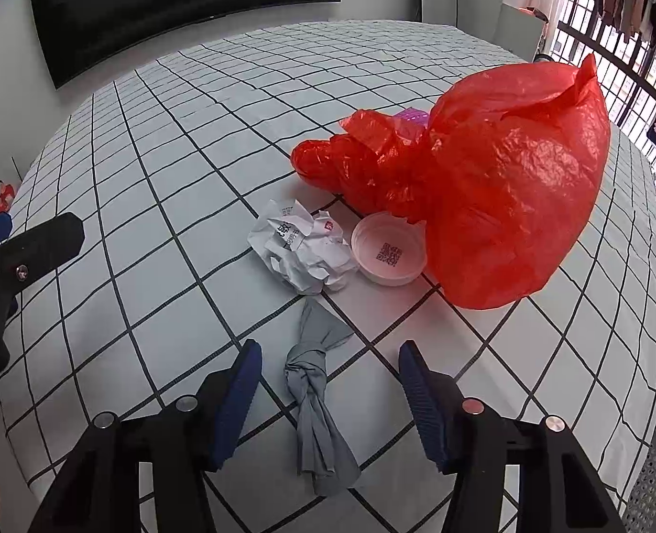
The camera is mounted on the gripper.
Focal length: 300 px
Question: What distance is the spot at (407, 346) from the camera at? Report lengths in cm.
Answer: 11.3 centimeters

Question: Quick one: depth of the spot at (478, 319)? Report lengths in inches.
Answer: 5.3 inches

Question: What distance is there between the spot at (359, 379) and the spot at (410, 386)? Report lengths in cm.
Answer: 2.5 centimeters

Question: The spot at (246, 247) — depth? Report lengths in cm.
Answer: 15.4 centimeters

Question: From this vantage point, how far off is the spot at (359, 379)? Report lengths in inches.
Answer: 4.7 inches

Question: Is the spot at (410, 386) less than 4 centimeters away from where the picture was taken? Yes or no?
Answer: no

